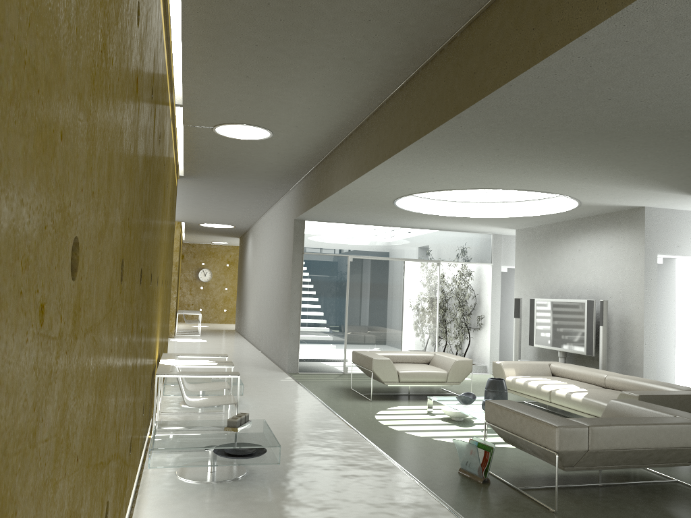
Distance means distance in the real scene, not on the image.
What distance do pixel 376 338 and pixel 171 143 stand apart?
5615 millimetres

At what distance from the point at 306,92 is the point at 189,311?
585 inches

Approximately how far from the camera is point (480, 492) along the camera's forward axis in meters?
4.35

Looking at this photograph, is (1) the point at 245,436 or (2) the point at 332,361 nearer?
(1) the point at 245,436

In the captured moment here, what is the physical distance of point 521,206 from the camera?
9.09 metres

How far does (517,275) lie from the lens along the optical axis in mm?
10660

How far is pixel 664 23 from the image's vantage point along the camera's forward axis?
108 inches

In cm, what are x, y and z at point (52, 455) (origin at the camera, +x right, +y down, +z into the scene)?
(-58, 39, 118)

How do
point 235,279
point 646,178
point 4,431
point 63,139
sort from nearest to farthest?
point 4,431 < point 63,139 < point 646,178 < point 235,279

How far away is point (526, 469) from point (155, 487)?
9.76 ft

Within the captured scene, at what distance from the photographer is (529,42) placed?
3.36 m

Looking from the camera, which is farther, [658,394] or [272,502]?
[658,394]

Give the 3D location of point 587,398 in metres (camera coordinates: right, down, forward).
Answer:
(2.55, 1.48, 6.32)

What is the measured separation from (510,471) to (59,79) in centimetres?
479

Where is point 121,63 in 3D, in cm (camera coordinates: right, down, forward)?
(-71, -62, 190)

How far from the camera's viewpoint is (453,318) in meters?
12.7

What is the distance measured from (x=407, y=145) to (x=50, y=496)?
4416 mm

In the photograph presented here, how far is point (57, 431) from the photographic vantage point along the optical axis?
1.22 m

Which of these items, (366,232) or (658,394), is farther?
(366,232)

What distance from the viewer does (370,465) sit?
4.94 metres

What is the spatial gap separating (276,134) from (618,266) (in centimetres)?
493

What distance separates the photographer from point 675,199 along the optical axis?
7.20 meters

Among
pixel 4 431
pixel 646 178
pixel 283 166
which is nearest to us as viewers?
pixel 4 431
